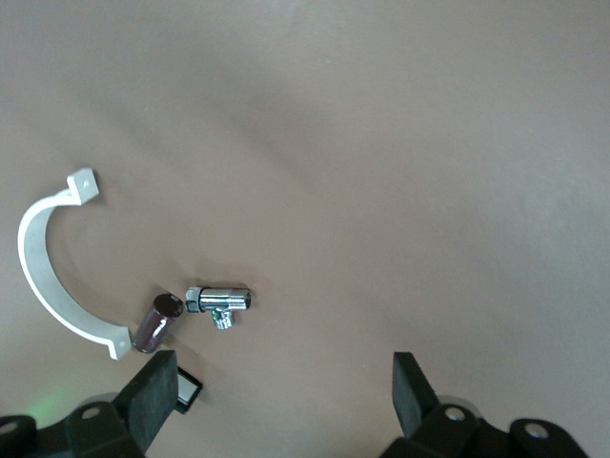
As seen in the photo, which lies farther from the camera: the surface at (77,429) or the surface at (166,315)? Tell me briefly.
I think the surface at (166,315).
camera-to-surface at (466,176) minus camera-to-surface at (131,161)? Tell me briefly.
Depth difference is -0.054 meters.
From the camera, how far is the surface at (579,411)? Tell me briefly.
It's about 0.322 meters away.
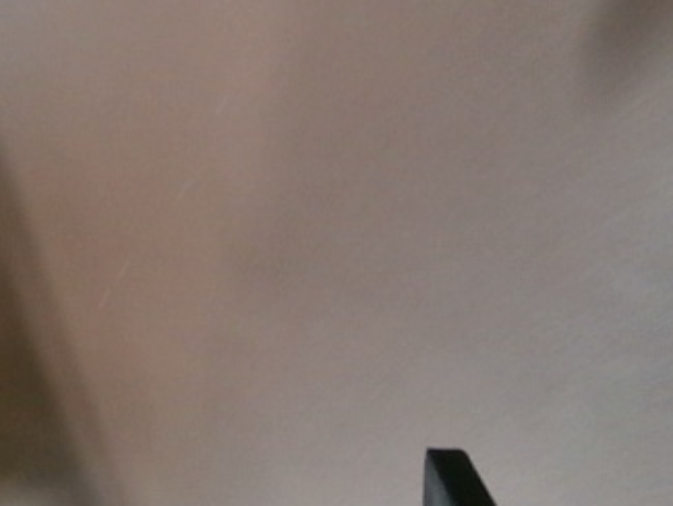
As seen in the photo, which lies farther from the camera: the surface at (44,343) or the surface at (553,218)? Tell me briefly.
I think the surface at (44,343).
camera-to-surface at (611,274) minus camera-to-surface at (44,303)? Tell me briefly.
Depth difference is -0.138 meters.
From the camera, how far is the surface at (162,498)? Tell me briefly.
It's about 0.402 meters away.
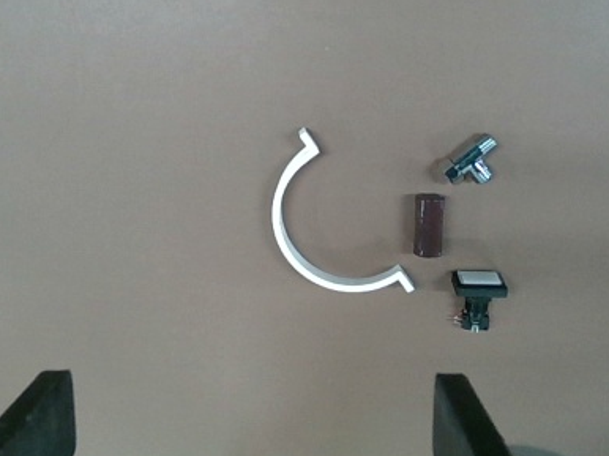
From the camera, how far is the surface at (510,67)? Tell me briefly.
It's about 0.593 meters away.
